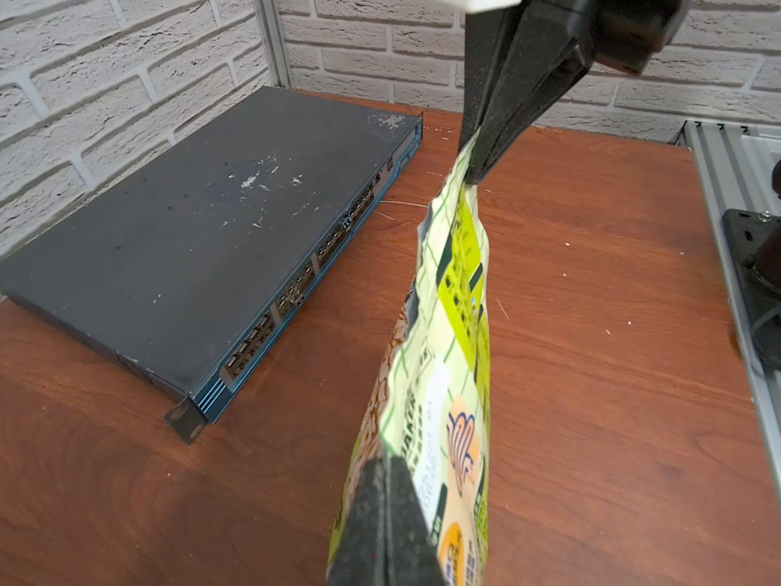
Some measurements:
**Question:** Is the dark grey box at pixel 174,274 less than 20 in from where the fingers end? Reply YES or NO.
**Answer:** YES

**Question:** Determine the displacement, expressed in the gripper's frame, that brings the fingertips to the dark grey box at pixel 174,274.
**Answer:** 8.0 in to the left, 3.9 in down, 10.2 in forward

